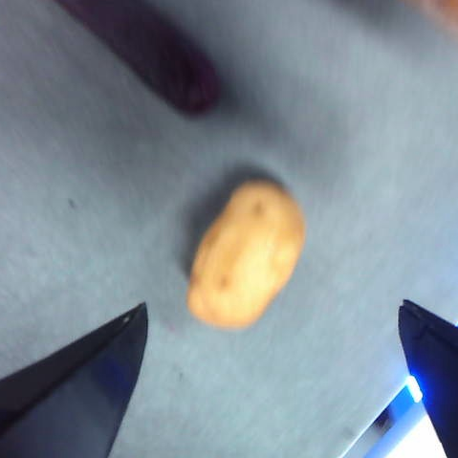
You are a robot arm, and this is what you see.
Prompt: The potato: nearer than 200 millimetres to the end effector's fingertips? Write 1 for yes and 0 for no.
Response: 1

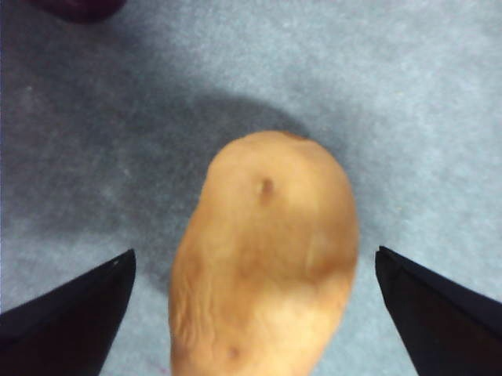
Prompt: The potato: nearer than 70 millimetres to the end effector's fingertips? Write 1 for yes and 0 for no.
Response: 1

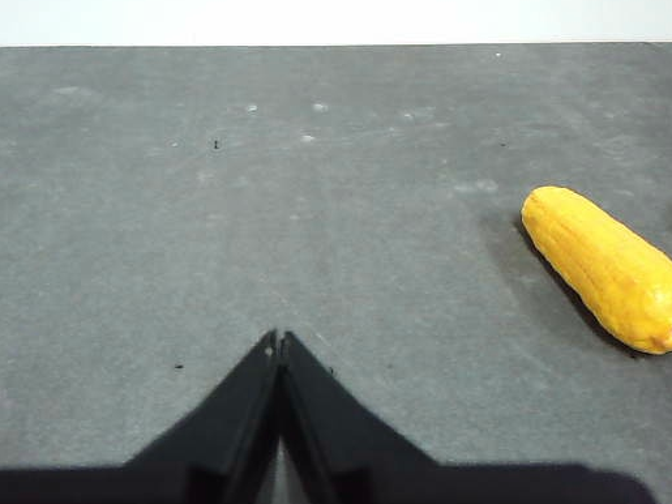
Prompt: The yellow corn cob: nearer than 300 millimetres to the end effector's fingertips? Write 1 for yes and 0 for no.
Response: 1

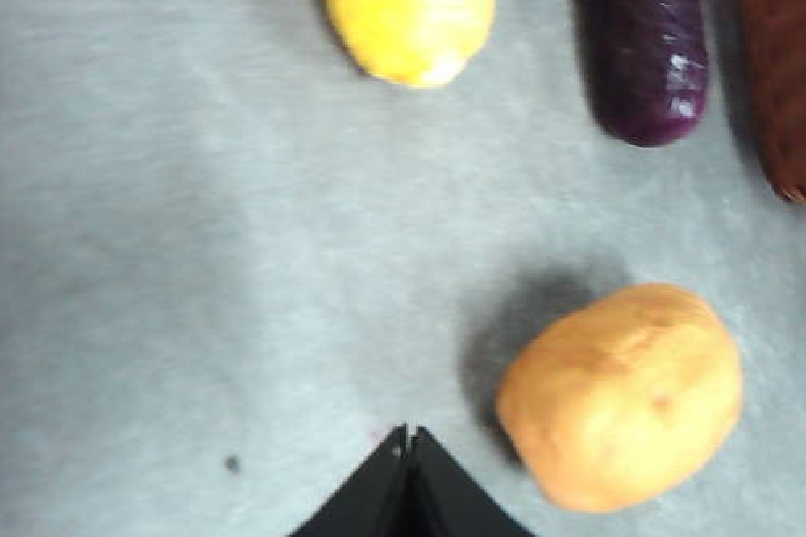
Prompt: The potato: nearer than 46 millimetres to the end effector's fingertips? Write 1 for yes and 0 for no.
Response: 0

